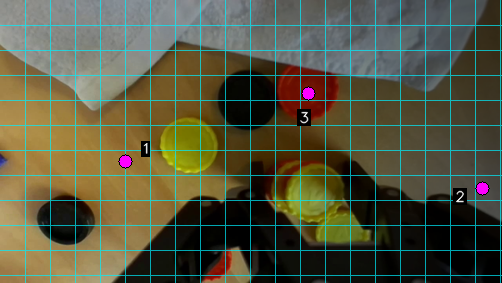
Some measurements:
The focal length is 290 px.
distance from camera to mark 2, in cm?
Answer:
The depth is 17 cm.
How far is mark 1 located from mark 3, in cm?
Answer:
Roughly 11 cm.
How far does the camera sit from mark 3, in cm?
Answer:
Mark 3 sits about 15 cm away.
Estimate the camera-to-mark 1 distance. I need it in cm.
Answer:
That's 17 cm.
